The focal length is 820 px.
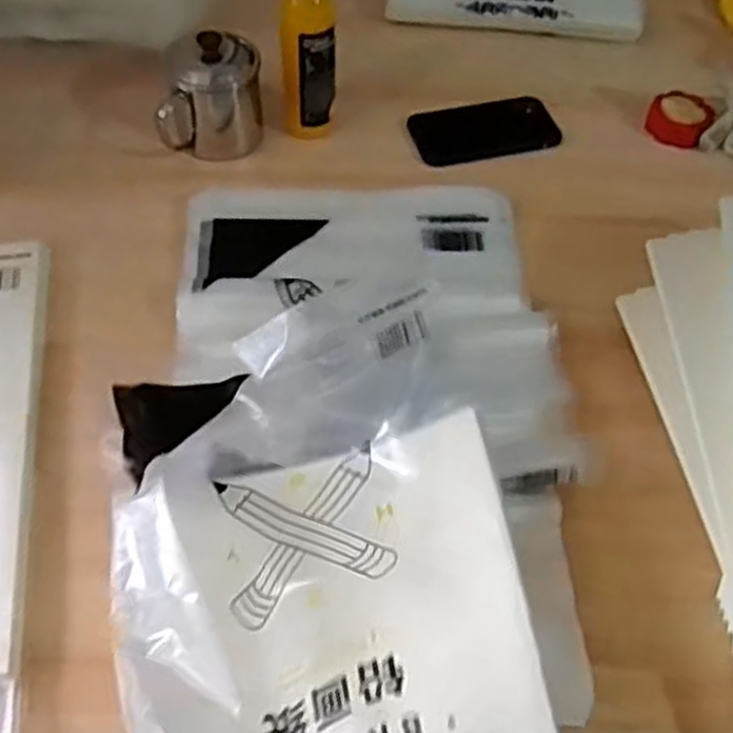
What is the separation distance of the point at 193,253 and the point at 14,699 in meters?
0.374

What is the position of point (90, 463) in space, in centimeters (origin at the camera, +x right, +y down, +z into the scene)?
(-20.2, 7.1, 59.7)

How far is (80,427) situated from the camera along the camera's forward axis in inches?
24.08

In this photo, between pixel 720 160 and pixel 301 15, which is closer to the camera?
pixel 301 15

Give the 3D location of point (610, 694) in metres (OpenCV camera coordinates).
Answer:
(0.158, 0.213, 0.535)

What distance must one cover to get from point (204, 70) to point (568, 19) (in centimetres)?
42.3

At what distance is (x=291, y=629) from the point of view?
0.481m

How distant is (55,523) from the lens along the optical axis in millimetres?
579

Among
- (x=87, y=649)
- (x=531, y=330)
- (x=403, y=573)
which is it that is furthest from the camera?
(x=531, y=330)

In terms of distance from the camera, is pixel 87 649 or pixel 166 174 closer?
pixel 87 649

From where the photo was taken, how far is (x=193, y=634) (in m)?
0.484

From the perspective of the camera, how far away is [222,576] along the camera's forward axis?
0.514 meters

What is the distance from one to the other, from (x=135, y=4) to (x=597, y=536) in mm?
708

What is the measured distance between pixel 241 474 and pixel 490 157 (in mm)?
421

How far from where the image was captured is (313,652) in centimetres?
46.4

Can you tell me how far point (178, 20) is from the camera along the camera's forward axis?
870mm

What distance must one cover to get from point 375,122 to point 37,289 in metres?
0.371

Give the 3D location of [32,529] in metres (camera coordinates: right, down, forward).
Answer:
(-0.235, 0.114, 0.576)

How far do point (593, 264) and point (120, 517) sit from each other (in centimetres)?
45.5

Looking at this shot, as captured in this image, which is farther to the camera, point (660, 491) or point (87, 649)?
point (660, 491)

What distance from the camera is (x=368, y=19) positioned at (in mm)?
947

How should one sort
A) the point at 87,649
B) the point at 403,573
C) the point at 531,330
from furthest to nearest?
1. the point at 531,330
2. the point at 87,649
3. the point at 403,573

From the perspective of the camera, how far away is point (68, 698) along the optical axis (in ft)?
1.709
